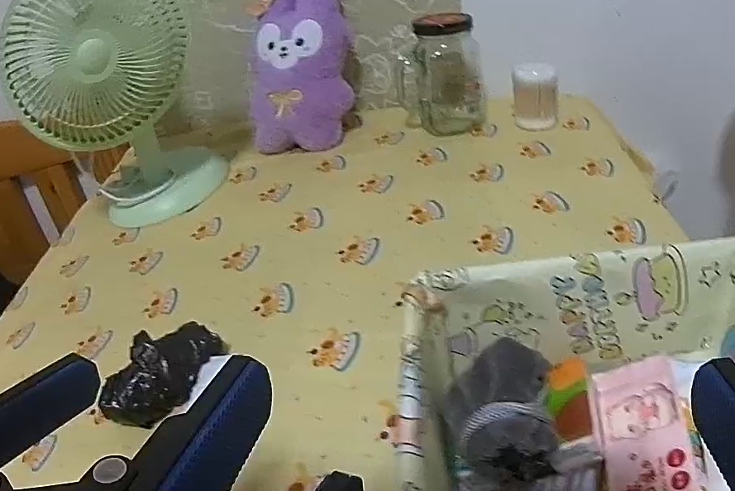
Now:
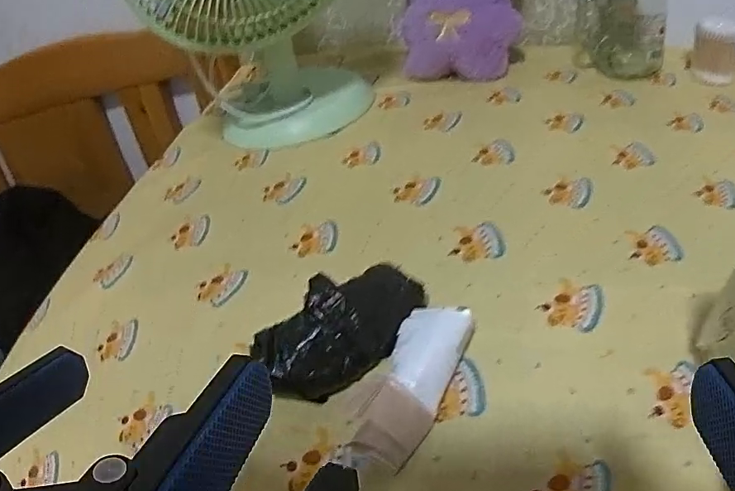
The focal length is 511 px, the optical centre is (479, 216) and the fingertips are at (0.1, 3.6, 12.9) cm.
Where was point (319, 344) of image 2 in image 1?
[140, 384]
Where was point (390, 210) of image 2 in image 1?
[217, 276]
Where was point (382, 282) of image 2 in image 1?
[188, 336]
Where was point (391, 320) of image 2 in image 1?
[193, 365]
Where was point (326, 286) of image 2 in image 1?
[146, 341]
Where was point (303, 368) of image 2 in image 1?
[130, 402]
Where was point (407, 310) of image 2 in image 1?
[206, 358]
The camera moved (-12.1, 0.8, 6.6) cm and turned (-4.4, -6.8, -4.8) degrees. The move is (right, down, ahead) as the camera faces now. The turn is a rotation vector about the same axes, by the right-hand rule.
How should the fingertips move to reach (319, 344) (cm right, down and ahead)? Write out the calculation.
In image 1: (140, 384)
Lens distortion: too large to triangulate
Estimated depth ≈ 24.0 cm
Right of the camera ≈ -8.0 cm
Down from the camera ≈ 6.4 cm
Offset = (right, down, depth) - fingertips = (-8.0, 6.4, 24.0) - (0.1, 3.6, 12.9) = (-8.1, 2.8, 11.1) cm
Is that point where the fingertips would close? no
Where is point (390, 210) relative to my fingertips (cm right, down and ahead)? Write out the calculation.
In image 1: (217, 276)
Lens distortion: too large to triangulate
Estimated depth ≈ 37.6 cm
Right of the camera = (x - centre x) * depth / focal length = (390 - 479) * 37.6 / 511 = -6.5 cm
Down from the camera = (y - centre y) * depth / focal length = (210 - 216) * 37.6 / 511 = -0.4 cm
Offset = (right, down, depth) - fingertips = (-6.5, -0.4, 37.6) - (0.1, 3.6, 12.9) = (-6.6, -4.0, 24.7) cm
Is that point where the fingertips would close? no
